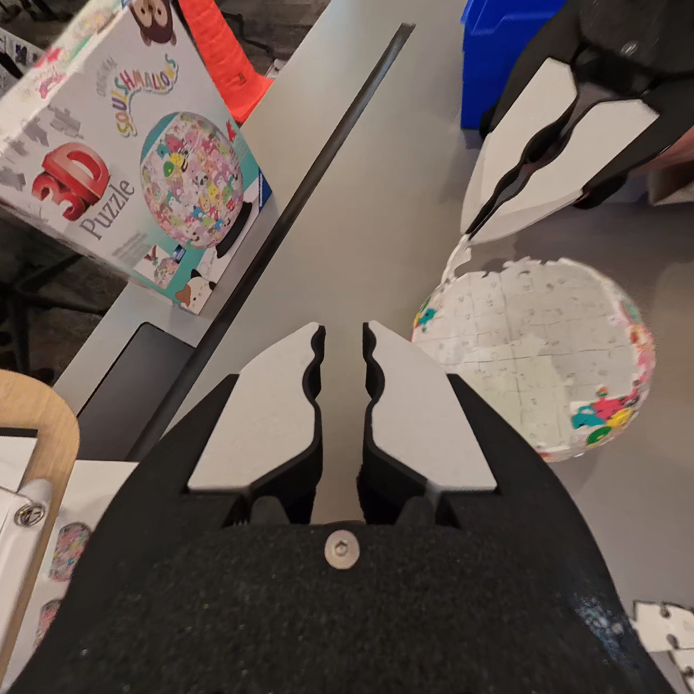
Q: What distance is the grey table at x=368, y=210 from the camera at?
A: Roughly 34.2 cm.
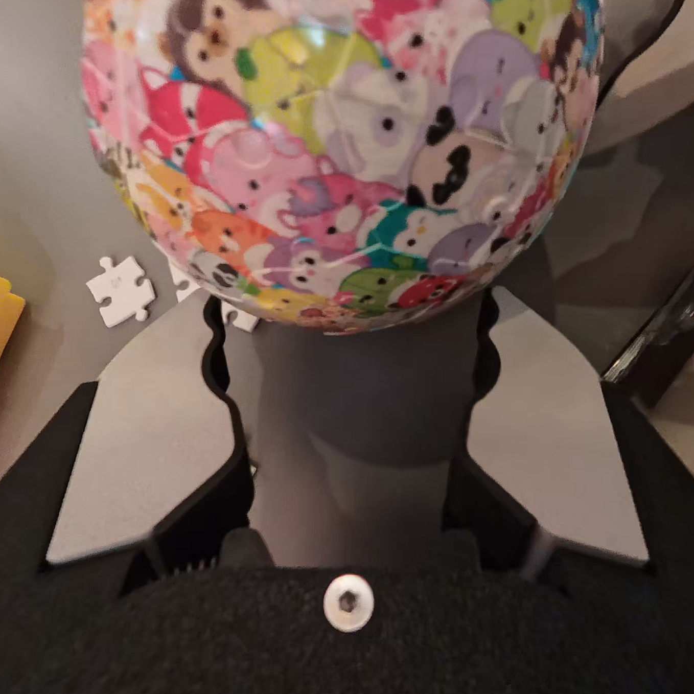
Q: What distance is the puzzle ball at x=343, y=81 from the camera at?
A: Roughly 5.5 cm.
